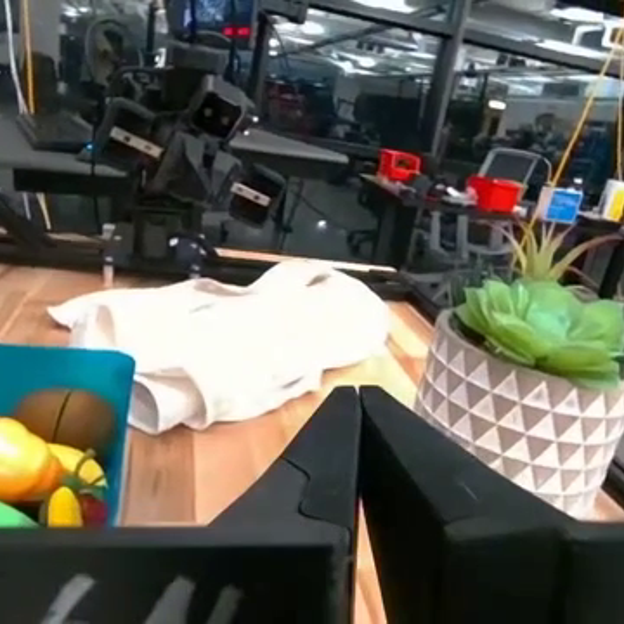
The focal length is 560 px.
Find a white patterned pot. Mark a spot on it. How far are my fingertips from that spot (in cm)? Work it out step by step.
Where the fingertips would meet: at (363, 408), depth ≈ 10.9 cm
White patterned pot: at (534, 423), depth ≈ 31.8 cm
Ahead = object depth − fingertip depth = 31.8 − 10.9 = 20.9 cm
Right of the fingertips ≈ 11.7 cm
Down from the fingertips ≈ 4.4 cm
Distance = √(ahead² + right² + down²) = √(20.9² + 11.7² + 4.4²) = 24.4 cm
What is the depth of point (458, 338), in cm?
34.6
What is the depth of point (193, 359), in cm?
47.2
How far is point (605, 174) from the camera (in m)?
3.775
